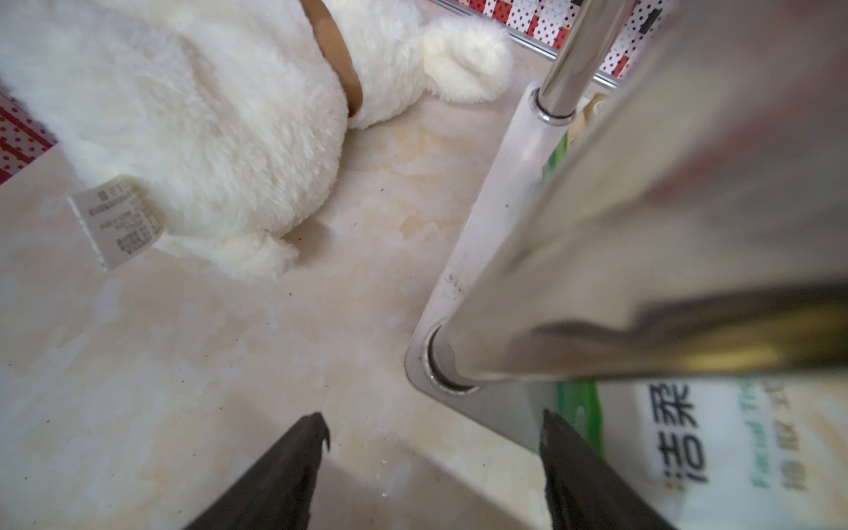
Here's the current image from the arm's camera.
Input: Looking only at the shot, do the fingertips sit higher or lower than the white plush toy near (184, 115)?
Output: lower
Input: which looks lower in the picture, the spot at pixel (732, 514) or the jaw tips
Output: the spot at pixel (732, 514)
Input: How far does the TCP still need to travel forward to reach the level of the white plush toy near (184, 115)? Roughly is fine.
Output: 65 mm
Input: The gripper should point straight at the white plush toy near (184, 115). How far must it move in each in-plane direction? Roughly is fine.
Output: 95 mm to the left, 83 mm up
